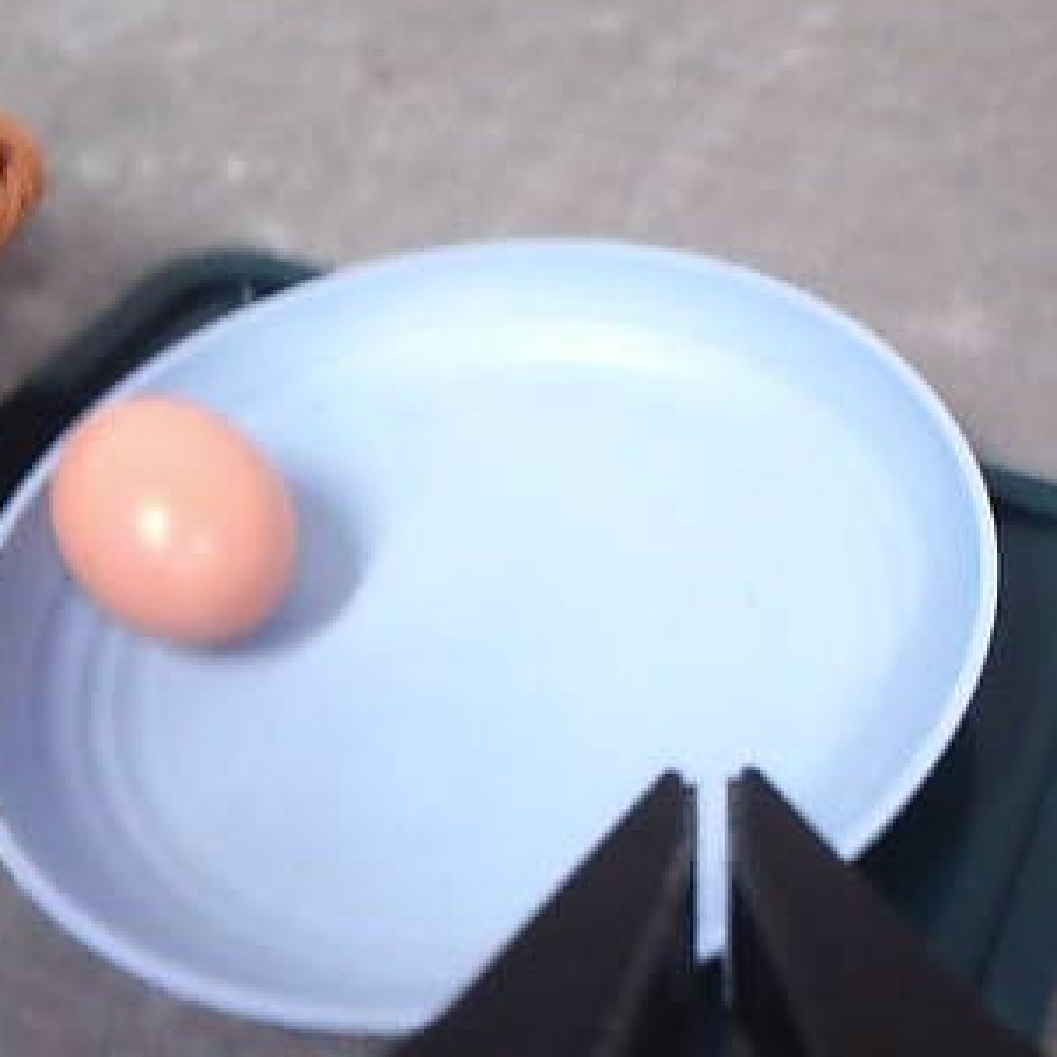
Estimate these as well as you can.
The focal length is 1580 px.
**Question:** Horizontal position check: is the plate at x=642, y=512 right or left of the egg in the image? Return JSON.
**Answer:** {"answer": "right"}

**Question:** Does the egg have a width below 7.5 centimeters? Return JSON.
**Answer:** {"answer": true}

**Question:** Pick the plate at x=642, y=512 as your reference: is the tray at x=992, y=862 to the left or to the right in the frame? Return JSON.
**Answer:** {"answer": "right"}

**Question:** vertically in the picture, does the plate at x=642, y=512 go down or up to reach the tray at x=992, y=862? Return JSON.
**Answer:** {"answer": "down"}

